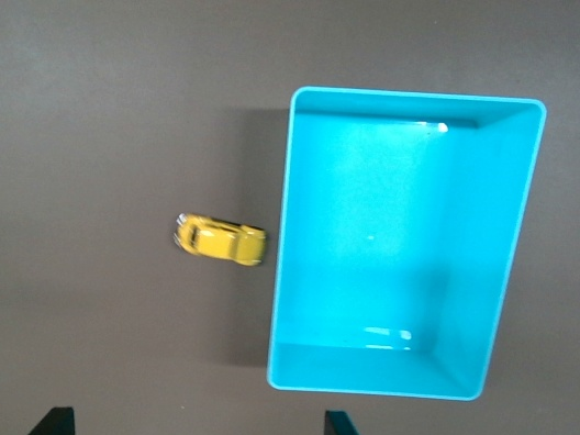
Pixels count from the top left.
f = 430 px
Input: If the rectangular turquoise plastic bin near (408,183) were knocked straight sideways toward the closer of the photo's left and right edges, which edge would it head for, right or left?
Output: right
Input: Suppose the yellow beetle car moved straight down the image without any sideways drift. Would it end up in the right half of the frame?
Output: no
